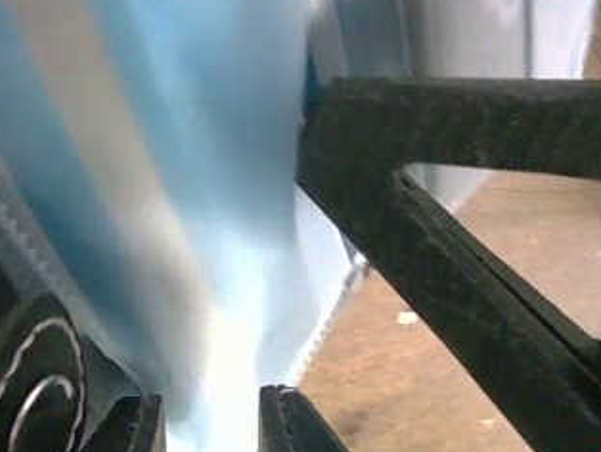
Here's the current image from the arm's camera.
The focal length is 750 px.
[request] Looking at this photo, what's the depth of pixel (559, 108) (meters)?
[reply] around 0.092 meters
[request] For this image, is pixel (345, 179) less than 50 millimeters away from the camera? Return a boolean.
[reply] false
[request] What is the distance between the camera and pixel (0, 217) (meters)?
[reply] around 0.071 meters
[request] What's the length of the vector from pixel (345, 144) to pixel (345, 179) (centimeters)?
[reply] around 0.5 centimeters
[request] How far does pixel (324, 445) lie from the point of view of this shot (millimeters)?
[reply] around 78 millimeters
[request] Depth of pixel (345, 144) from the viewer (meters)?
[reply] around 0.104 meters
